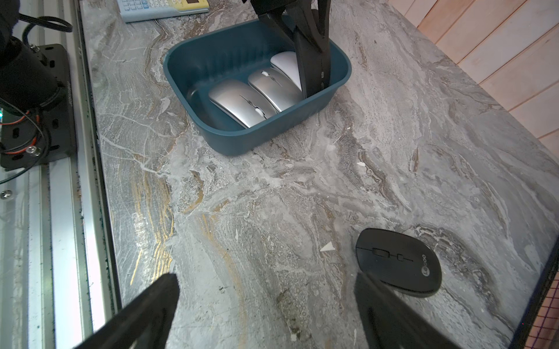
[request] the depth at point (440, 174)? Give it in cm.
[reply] 30.6 cm
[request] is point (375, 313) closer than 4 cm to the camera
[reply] no
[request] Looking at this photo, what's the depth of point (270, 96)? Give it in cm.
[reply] 29.8 cm
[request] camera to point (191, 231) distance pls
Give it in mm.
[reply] 227 mm
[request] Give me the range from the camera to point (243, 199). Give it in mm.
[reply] 250 mm
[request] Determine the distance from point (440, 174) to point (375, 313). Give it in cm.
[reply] 32.3 cm
